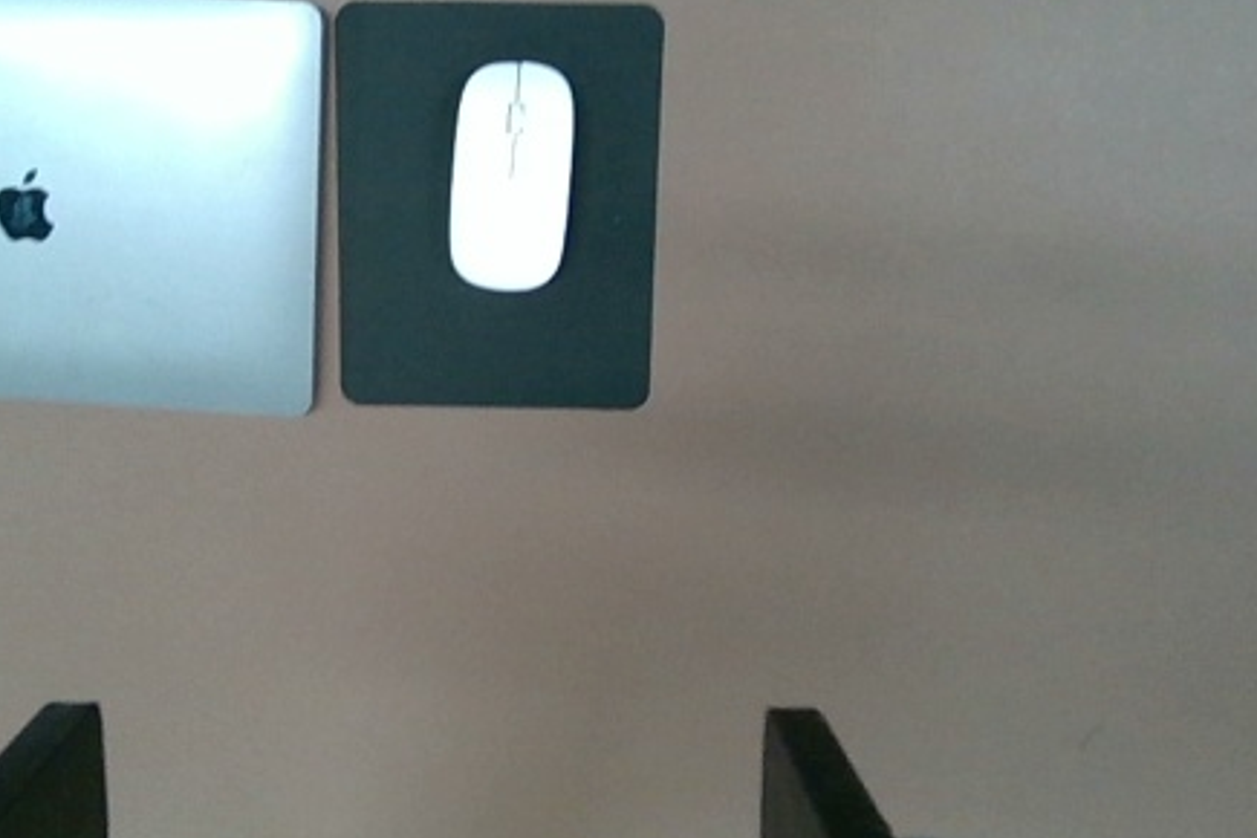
Looking at the picture, what's the actual width of the mouse? In cm, please. Return JSON.
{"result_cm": 6.0}
The length of the mouse is what? In cm, please. Return JSON.
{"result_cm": 11.6}
